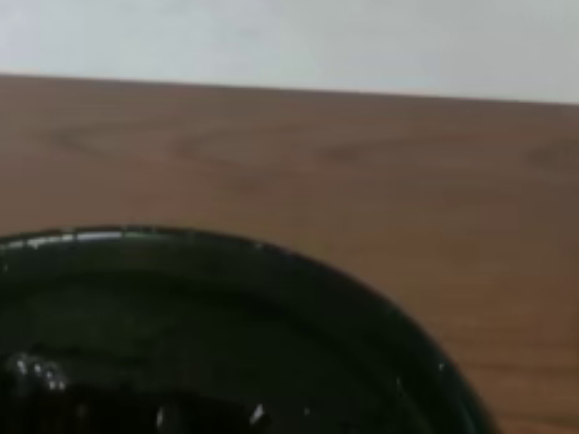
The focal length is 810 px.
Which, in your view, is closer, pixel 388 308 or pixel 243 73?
pixel 388 308

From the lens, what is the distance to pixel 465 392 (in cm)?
32.3

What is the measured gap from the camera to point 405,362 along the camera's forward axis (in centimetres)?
34.9

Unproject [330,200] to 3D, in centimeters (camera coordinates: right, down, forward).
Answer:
(2.7, -1.0, 49.5)

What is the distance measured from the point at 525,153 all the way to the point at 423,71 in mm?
118

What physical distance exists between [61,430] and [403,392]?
13.9 centimetres

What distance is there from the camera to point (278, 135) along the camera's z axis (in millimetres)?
576

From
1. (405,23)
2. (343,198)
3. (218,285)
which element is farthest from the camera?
(405,23)

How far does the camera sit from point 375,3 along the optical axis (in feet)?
1.929

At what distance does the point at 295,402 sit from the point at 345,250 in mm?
119

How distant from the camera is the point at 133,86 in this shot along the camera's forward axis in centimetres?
66.9

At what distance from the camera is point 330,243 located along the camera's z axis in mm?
454

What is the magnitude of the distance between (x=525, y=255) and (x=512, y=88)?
21.0 cm

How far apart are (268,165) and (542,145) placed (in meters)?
0.186

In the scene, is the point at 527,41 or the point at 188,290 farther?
the point at 527,41

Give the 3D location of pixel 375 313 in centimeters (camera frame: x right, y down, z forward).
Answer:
(4.1, 4.4, 37.2)

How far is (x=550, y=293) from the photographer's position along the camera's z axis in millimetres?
399

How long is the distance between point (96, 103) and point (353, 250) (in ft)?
0.940

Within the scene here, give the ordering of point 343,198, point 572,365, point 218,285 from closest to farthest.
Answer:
point 572,365 < point 218,285 < point 343,198

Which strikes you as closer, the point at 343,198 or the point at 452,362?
the point at 452,362

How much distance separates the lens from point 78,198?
0.519m

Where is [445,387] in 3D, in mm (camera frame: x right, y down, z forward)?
(65, 70, 328)

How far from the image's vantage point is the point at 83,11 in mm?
656
